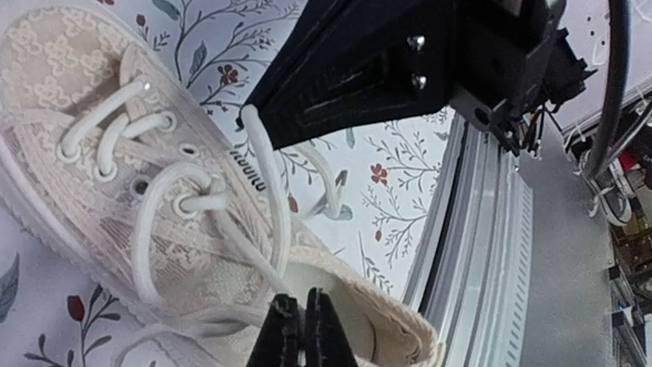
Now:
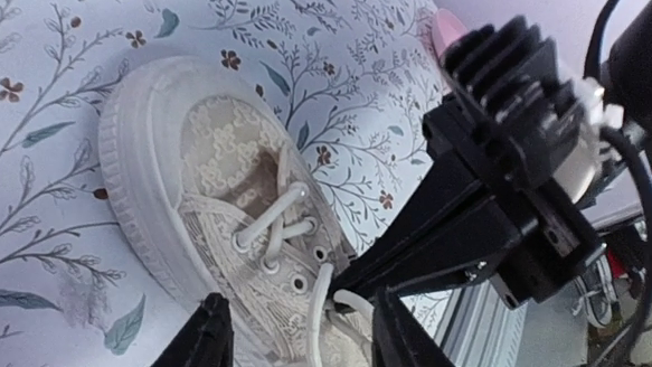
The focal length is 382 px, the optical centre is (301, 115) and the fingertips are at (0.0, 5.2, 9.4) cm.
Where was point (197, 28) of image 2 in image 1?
out of view
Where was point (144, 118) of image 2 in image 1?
out of view
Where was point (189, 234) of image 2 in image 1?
[12, 153]
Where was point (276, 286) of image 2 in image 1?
[109, 197]
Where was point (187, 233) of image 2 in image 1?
[9, 153]
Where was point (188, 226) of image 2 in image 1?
[9, 145]
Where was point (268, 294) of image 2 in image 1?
[100, 209]
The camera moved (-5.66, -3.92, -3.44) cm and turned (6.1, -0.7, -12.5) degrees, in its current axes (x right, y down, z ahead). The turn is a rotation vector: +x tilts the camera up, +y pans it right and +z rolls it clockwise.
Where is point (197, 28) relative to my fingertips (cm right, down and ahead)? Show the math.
Match in image 1: out of view, so can't triangulate
Depth by eye ~ 24.8 cm
Right of the camera ~ -7.0 cm
Down from the camera ~ -5.9 cm
From the fingertips = (right, down, depth) - fingertips = (-7.0, -5.9, 24.8) - (0.0, 5.2, 9.4) = (-7.0, -11.1, 15.4) cm
Between the fingers? no
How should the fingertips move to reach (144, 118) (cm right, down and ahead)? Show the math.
Match in image 1: out of view, so can't triangulate
Depth by eye ~ 14.4 cm
Right of the camera ~ -6.2 cm
Down from the camera ~ 0.1 cm
From the fingertips = (right, down, depth) - fingertips = (-6.2, 0.1, 14.4) - (0.0, 5.2, 9.4) = (-6.2, -5.1, 5.0) cm
Between the fingers? no
